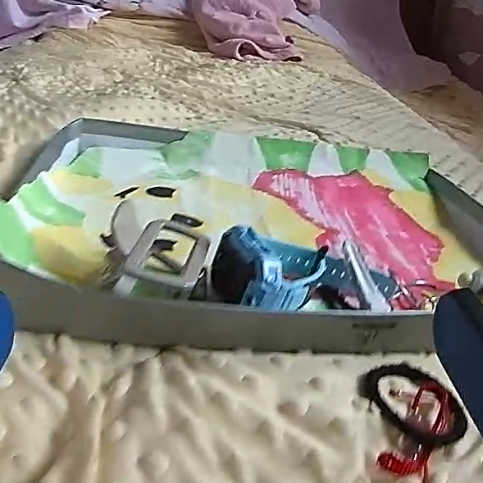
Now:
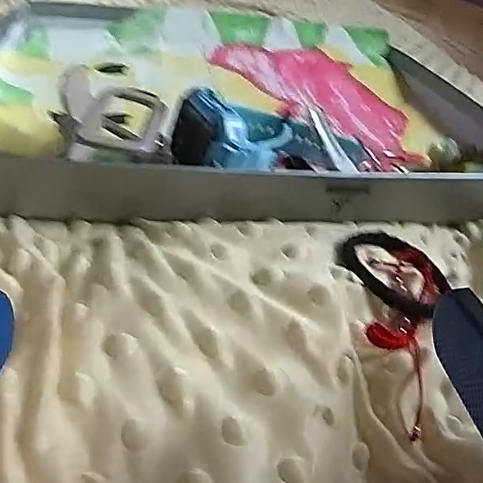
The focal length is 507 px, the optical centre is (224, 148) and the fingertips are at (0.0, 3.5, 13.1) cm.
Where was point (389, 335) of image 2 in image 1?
[402, 464]
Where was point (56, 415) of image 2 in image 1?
out of view
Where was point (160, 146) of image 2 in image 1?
[201, 278]
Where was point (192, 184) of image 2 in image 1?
[228, 321]
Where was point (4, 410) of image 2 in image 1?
out of view
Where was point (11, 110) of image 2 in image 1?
[64, 230]
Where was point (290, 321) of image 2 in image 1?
[309, 450]
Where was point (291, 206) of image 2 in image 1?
[320, 340]
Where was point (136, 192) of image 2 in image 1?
[176, 324]
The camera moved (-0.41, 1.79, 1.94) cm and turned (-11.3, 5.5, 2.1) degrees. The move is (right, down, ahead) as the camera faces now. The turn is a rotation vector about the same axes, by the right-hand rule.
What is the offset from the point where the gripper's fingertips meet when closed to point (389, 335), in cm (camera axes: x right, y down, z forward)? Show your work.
In image 1: (402, 464)
Lens distortion: too large to triangulate
Depth by eye ≈ 17.0 cm
Right of the camera ≈ 6.1 cm
Down from the camera ≈ 6.9 cm
Offset = (right, down, depth) - fingertips = (6.1, 6.9, 17.0) - (0.0, 3.5, 13.1) = (6.1, 3.4, 3.9) cm
Between the fingers? no
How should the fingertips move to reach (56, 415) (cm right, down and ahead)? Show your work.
In image 1: out of view, so can't triangulate
Depth by eye ≈ 12.2 cm
Right of the camera ≈ -4.7 cm
Down from the camera ≈ 7.5 cm
Offset = (right, down, depth) - fingertips = (-4.7, 7.5, 12.2) - (0.0, 3.5, 13.1) = (-4.7, 4.0, -0.9) cm
Between the fingers? no
